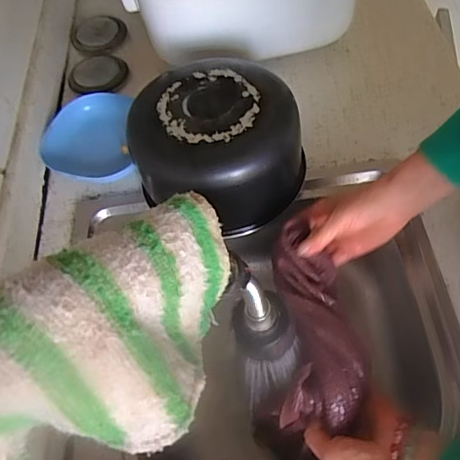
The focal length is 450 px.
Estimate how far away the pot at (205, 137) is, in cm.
52.2
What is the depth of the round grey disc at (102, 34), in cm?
70.5
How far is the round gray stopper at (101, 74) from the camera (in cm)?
66.2
